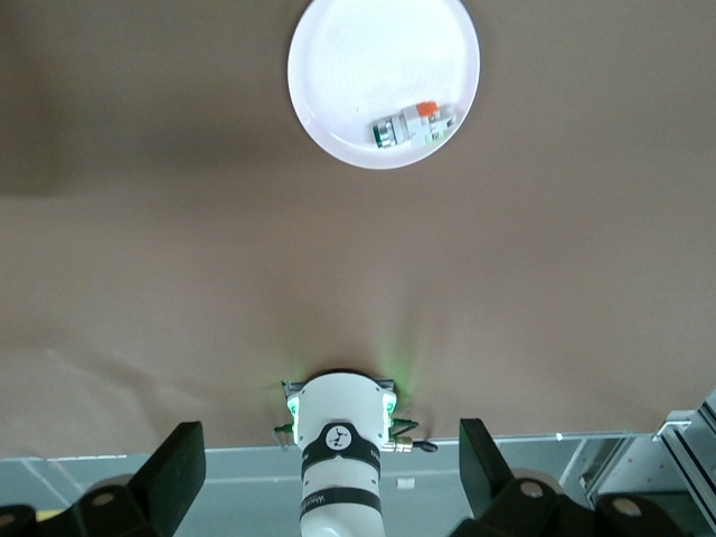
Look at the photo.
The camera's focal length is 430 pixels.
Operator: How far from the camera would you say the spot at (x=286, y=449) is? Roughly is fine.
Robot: around 86 centimetres
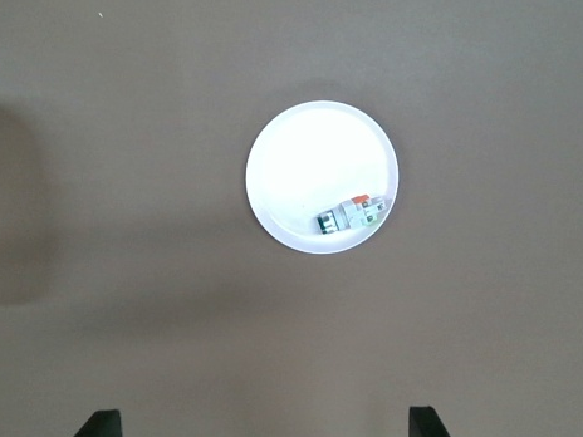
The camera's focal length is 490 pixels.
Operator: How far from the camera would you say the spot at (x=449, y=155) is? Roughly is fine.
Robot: around 60 centimetres
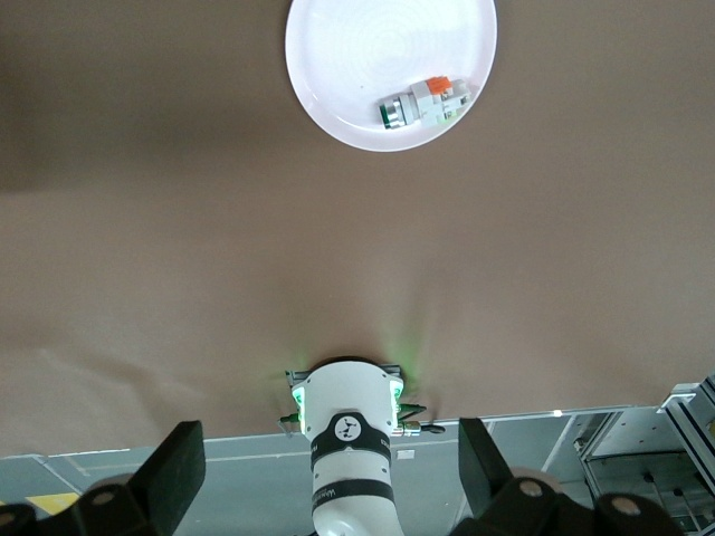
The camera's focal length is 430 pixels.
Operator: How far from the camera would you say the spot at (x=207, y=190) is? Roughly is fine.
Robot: around 47 centimetres
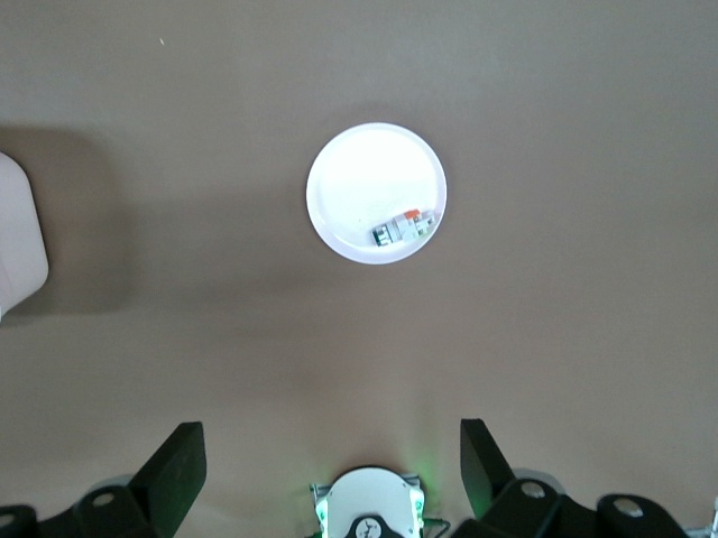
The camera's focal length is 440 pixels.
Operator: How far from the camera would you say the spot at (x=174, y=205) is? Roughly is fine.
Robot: around 58 centimetres
